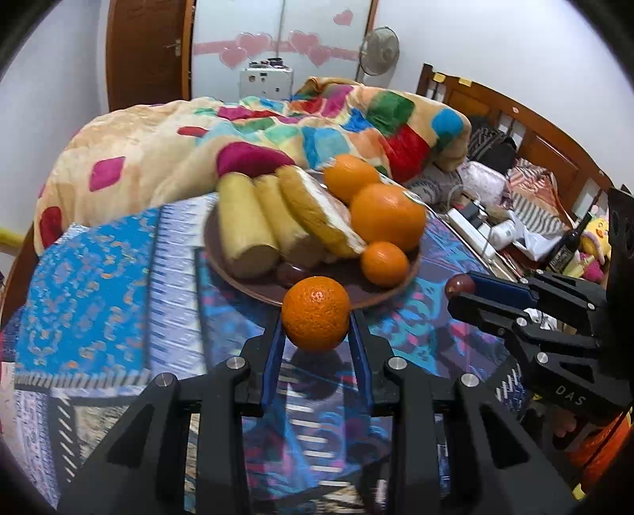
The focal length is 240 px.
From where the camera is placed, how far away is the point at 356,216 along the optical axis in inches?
7.38

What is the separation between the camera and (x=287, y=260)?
17.2cm

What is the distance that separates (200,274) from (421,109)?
661 mm

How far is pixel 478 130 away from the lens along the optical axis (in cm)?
86.1

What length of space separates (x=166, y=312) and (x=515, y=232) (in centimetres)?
84.6

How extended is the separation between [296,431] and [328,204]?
0.482 feet

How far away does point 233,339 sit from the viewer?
5.76 inches

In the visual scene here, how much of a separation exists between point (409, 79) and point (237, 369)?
1976 mm

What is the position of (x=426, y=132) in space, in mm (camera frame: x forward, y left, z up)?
(529, -282, 318)

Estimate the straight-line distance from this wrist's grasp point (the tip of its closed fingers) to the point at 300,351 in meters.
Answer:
0.033

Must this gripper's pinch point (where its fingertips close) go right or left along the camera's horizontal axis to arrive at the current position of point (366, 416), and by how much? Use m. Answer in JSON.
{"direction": "right", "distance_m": 0.029}

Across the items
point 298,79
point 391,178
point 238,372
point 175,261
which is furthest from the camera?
point 298,79

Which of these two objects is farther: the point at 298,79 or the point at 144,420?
the point at 298,79

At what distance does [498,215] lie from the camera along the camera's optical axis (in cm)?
65.9

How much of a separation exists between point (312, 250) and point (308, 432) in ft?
0.405

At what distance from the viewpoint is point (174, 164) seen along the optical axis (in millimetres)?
395

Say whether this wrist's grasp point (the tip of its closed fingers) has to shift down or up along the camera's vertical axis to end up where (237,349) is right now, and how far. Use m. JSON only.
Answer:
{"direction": "down", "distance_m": 0.026}

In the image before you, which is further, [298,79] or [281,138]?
[298,79]

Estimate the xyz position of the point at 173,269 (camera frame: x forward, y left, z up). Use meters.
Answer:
(0.182, 0.124, -0.012)

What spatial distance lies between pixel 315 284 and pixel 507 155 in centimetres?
115.2

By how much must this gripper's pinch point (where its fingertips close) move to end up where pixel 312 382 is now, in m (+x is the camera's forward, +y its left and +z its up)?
(0.001, 0.003, -0.041)

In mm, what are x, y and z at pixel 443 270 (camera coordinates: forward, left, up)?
(215, -123, -15)

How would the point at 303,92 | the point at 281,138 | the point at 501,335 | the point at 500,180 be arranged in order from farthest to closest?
the point at 303,92 → the point at 500,180 → the point at 281,138 → the point at 501,335

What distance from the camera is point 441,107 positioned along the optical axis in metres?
0.517

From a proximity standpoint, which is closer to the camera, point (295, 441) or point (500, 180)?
point (295, 441)

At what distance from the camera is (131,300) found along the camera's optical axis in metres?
0.153

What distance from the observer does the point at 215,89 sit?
1.459 meters
